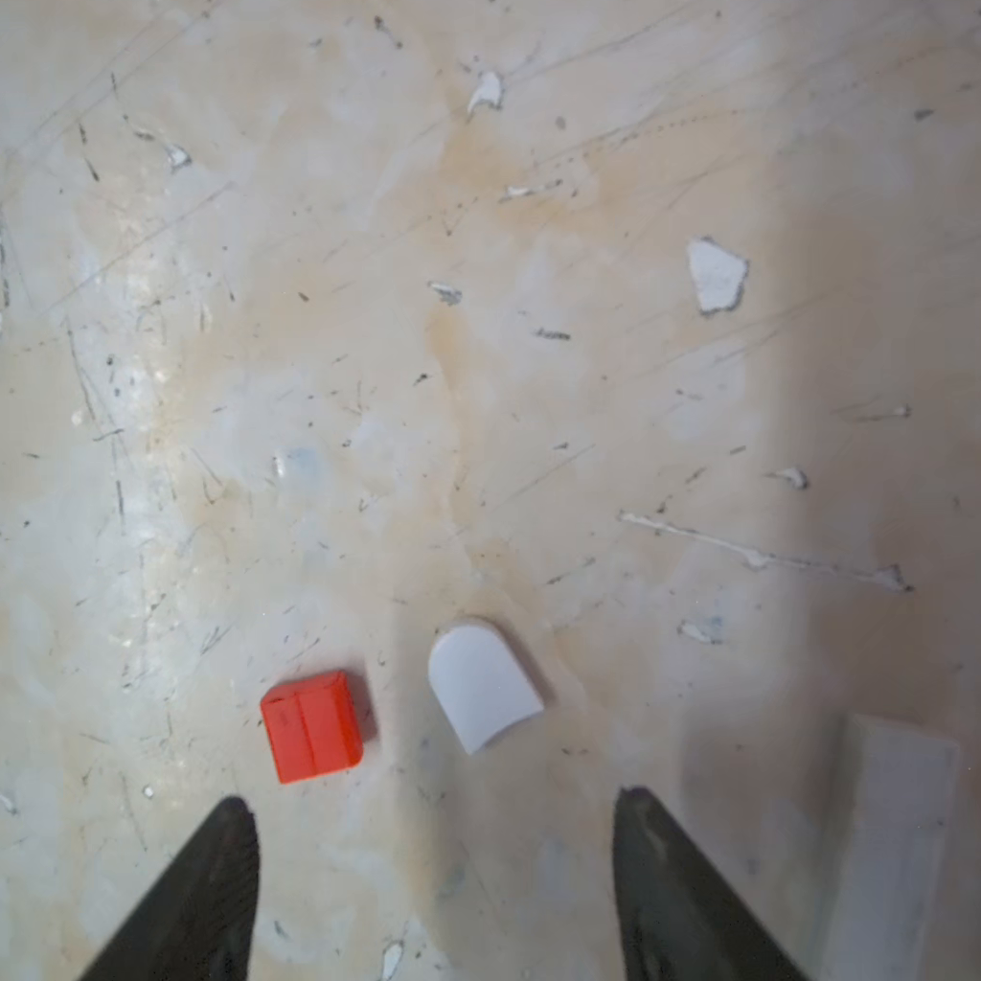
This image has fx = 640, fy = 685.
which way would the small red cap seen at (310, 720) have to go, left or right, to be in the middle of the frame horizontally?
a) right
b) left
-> a
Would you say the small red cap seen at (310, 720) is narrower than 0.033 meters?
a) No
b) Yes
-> b
